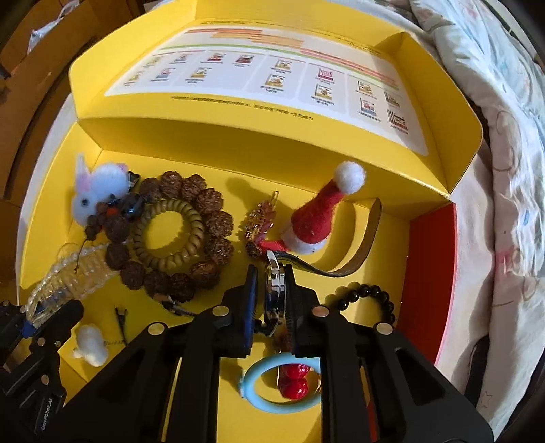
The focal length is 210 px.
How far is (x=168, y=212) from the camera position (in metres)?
0.149

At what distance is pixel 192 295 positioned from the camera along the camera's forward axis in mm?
123

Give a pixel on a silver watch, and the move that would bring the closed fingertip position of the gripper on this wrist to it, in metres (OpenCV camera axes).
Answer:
(276, 283), offset (0.003, -0.004, -0.025)

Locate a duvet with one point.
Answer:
(511, 170)

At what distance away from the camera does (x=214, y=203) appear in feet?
0.441

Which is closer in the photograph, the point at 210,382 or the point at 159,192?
the point at 210,382

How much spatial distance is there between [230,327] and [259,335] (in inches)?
2.63

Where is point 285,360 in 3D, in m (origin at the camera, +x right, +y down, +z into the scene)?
(0.009, 0.080, 0.100)

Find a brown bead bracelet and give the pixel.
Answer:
(208,201)

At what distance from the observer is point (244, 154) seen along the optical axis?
0.136m

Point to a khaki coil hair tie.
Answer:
[167,235]

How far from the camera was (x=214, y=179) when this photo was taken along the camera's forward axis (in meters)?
0.159

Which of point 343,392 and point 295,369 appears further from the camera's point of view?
point 295,369

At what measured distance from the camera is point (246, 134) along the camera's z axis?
0.385 ft

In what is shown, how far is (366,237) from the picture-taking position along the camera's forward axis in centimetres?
14.5

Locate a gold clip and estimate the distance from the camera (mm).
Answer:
[259,222], 140 mm

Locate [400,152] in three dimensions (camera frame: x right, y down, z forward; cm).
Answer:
(8.8, -4.4, 11.6)

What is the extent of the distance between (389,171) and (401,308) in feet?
0.356

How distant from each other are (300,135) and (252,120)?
30mm

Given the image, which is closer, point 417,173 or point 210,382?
point 210,382

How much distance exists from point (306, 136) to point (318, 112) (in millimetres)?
25

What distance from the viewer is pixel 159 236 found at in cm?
14.4

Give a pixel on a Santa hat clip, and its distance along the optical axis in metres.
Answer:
(317,218), 0.111 metres
